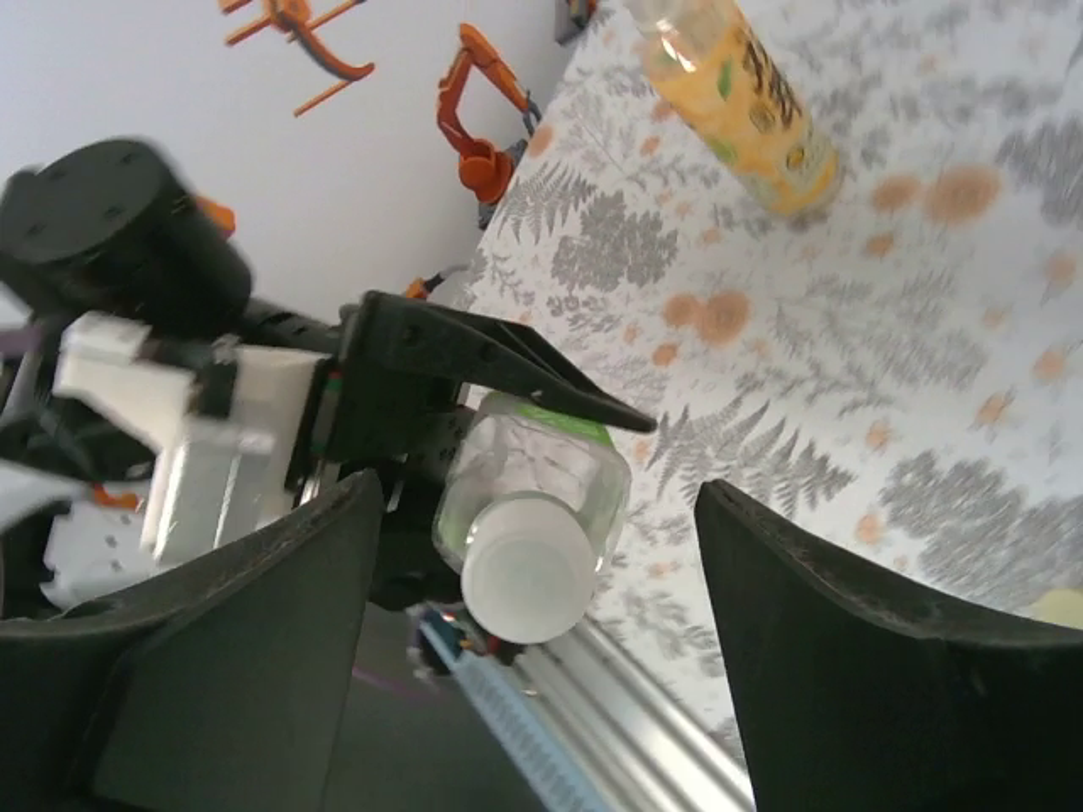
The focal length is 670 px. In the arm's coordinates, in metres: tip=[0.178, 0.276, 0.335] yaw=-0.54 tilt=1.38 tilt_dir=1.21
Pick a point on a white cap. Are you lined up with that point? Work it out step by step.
White cap: at (532, 562)
Where the gripper would land if lowered straight down: (932, 627)
Gap right in the picture ≈ -0.012 m
Gap up in the picture ≈ -0.013 m (as if seen from straight overhead; perspective puts the point's pixel above the landing spot)
Picture right, in the arm's axes = (cos(yaw), sin(yaw)) = (cos(-0.54), sin(-0.54)) = (0.858, -0.514)
Picture up, in the arm's axes = (-sin(yaw), cos(yaw)) = (0.514, 0.858)
Move = gap right × picture right + gap up × picture up = -0.012 × (0.858, -0.514) + (-0.013) × (0.514, 0.858) = (-0.017, -0.005) m
New position = tip + move = (0.178, 0.276) + (-0.017, -0.005) = (0.161, 0.271) m
Distance to move = √((-0.017)² + (-0.005)²) = 0.018 m
Lined up (within 0.02 m)? 0.018 < 0.02, so yes
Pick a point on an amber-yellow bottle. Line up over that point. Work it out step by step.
Amber-yellow bottle: at (708, 66)
Where the gripper would land if lowered straight down: (932, 627)
Gap right in the picture ≈ -0.007 m
Gap up in the picture ≈ 0.286 m
Picture right, in the arm's axes = (cos(yaw), sin(yaw)) = (cos(-0.54), sin(-0.54)) = (0.858, -0.514)
Picture up, in the arm's axes = (-sin(yaw), cos(yaw)) = (0.514, 0.858)
Move = gap right × picture right + gap up × picture up = -0.007 × (0.858, -0.514) + 0.286 × (0.514, 0.858) = (0.141, 0.249) m
New position = tip + move = (0.178, 0.276) + (0.141, 0.249) = (0.319, 0.525) m
Distance to move = √(0.141² + 0.249²) = 0.286 m
Lined up before the move (within 0.02 m)? 0.286 ≥ 0.02, so no
